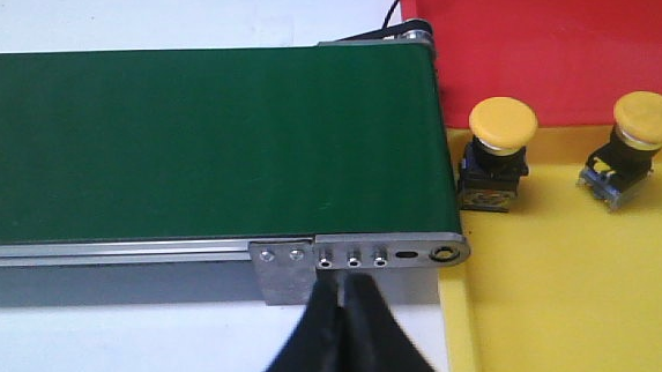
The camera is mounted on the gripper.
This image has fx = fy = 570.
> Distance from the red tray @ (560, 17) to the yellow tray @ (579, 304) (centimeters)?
27.7 centimeters.
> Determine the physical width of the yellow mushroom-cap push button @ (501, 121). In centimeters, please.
3.7 centimeters.
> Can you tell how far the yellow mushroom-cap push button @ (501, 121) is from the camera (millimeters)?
326 millimeters.
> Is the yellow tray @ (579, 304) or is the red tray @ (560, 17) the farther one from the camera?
The red tray.
